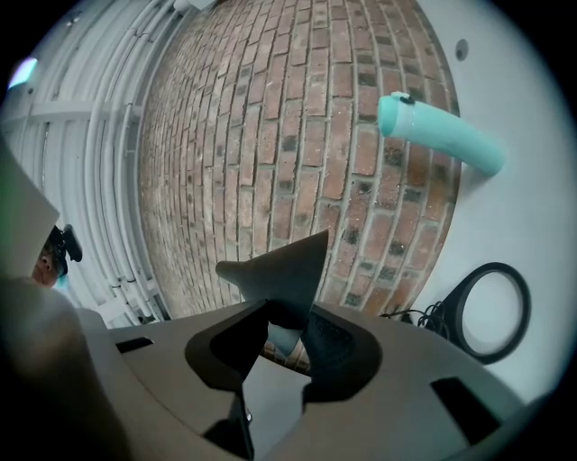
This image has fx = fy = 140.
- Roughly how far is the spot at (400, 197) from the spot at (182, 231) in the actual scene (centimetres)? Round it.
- 80 centimetres.
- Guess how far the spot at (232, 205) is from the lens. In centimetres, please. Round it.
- 40 centimetres.
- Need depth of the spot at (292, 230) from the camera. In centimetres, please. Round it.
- 35 centimetres.
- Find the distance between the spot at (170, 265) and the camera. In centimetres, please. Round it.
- 72 centimetres.
